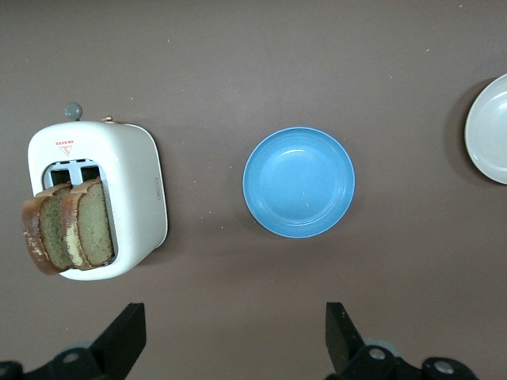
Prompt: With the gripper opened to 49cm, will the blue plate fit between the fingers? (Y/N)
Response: Y

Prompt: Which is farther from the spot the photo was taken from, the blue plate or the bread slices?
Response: The blue plate

